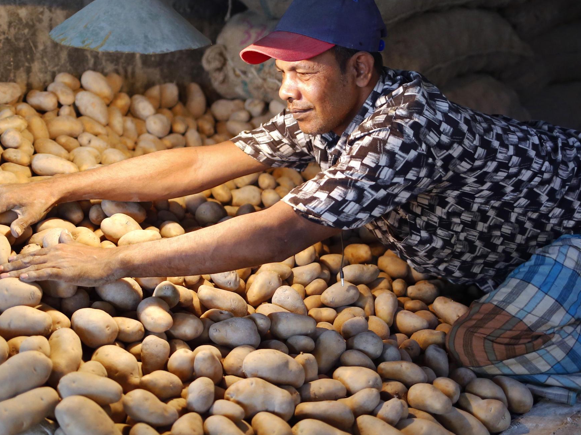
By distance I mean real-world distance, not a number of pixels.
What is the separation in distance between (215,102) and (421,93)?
1.61 meters

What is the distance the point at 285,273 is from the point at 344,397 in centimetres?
57

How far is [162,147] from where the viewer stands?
3089 millimetres

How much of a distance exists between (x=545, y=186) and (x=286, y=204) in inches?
32.6

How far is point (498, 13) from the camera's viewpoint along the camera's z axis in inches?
160

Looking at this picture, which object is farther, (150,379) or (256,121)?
(256,121)

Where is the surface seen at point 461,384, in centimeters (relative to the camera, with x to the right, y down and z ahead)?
(48, 47, 223)

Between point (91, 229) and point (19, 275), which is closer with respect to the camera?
point (19, 275)

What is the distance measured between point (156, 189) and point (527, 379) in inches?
50.2

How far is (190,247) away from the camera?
2001 mm

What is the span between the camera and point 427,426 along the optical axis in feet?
6.41

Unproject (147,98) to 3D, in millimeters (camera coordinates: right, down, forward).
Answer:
(-626, -522, 3391)

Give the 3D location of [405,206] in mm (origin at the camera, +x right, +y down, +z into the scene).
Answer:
(360, -34, 2482)

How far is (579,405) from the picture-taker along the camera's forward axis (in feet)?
7.36

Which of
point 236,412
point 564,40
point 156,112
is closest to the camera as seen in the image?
point 236,412

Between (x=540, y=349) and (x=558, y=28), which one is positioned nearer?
(x=540, y=349)

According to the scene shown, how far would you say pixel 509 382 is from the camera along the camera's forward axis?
7.35 feet

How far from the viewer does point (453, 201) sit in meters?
2.33

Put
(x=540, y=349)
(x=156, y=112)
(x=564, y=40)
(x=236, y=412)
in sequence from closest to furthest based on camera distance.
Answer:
(x=236, y=412) < (x=540, y=349) < (x=156, y=112) < (x=564, y=40)

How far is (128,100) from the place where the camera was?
3286 mm

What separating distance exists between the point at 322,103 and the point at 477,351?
0.83m

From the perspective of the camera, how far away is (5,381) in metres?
1.72

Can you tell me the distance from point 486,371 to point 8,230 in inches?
56.8
